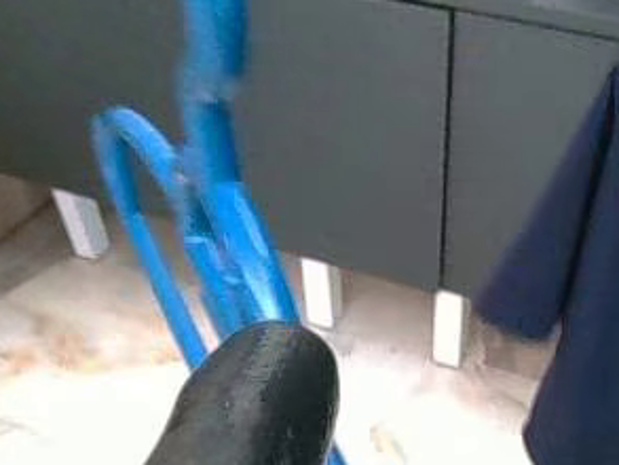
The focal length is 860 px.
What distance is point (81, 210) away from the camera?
1319 millimetres

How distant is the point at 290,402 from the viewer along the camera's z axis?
0.086 meters

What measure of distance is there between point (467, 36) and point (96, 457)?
2.198 feet

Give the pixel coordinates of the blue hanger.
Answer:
(212, 144)

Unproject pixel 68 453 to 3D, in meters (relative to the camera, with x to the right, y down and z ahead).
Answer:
(-0.289, 0.270, 1.083)

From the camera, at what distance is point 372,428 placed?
1070mm

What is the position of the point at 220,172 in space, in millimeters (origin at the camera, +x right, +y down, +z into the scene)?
(-15, -10, 158)

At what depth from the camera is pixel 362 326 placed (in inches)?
47.74

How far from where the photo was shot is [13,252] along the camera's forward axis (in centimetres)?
139.8

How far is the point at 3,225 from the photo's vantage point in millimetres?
1416

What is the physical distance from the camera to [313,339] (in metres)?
0.102

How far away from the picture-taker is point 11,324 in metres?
1.271
